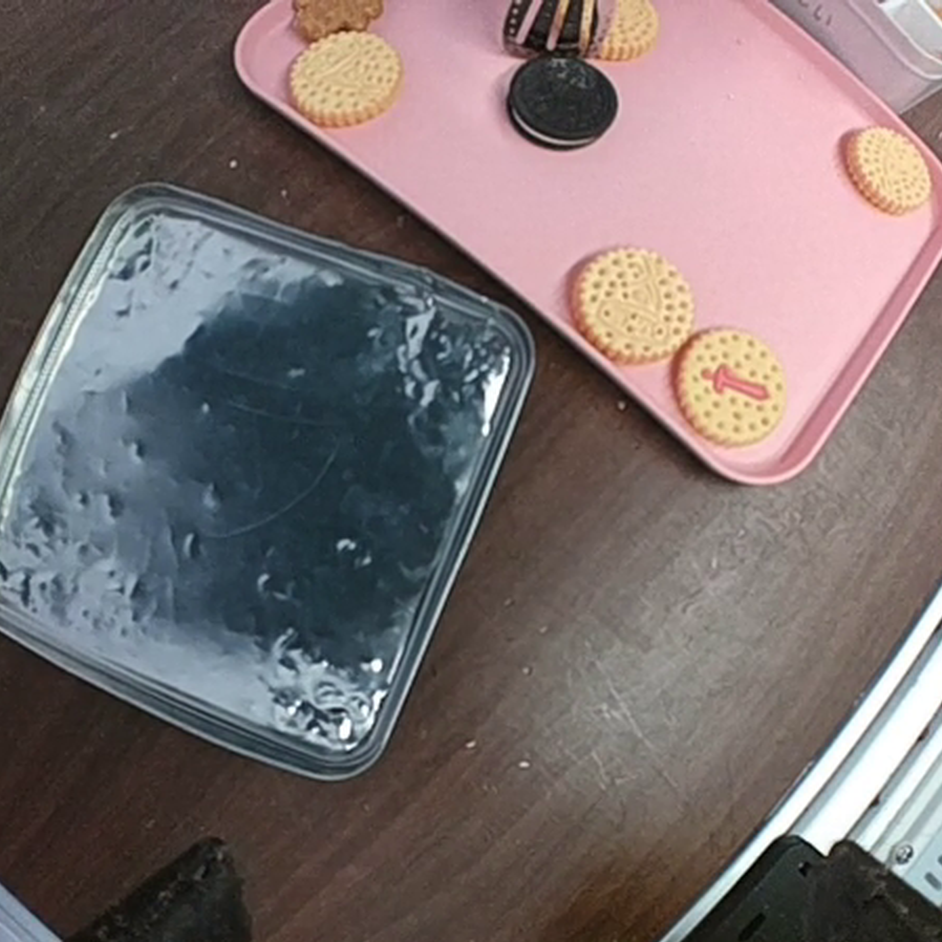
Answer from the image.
Query: Sliding the camera sideways to centre the white divided box @ 905,47, which way should it move, right or left? Return JSON.
Result: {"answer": "right"}
Query: If you kept only the pixel columns with index above width / 2, would the part of the white divided box @ 905,47 still be visible? Return JSON.
Result: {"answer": "yes"}
